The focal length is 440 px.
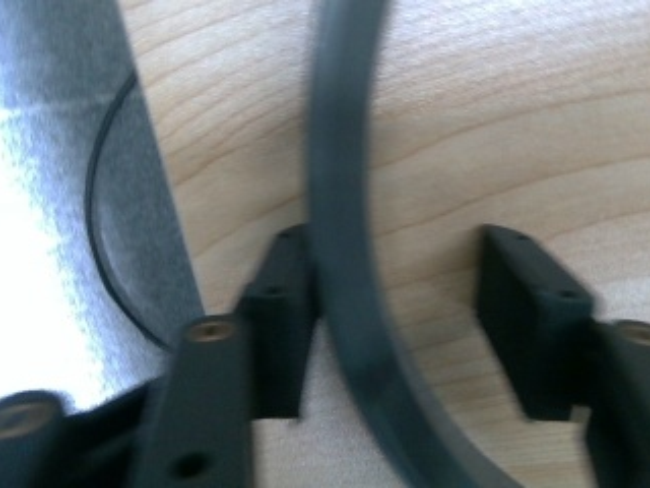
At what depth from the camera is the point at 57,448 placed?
56 millimetres

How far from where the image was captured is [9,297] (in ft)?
2.736

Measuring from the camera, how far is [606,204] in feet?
0.328

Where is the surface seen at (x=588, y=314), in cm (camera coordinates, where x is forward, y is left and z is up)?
(6.8, -4.3, -1.1)

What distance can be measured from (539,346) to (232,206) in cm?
7.4

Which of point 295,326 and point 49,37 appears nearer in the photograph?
point 295,326

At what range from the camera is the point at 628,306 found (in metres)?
0.106

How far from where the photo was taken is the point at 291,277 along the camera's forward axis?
76 mm

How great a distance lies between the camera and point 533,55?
9.3 cm

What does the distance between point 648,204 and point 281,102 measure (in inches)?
3.55

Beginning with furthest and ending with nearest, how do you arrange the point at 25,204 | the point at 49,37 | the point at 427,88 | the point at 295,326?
the point at 25,204 > the point at 49,37 > the point at 427,88 > the point at 295,326

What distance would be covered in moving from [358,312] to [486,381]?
0.056m

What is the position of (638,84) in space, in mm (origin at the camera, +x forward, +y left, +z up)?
(92, -70, 36)

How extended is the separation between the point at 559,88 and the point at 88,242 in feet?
2.740

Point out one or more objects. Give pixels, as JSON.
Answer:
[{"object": "ring", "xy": [342, 204]}]

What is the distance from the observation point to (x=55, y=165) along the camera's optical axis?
2.491 feet

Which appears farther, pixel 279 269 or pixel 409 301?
pixel 409 301

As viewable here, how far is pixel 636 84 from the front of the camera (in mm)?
92
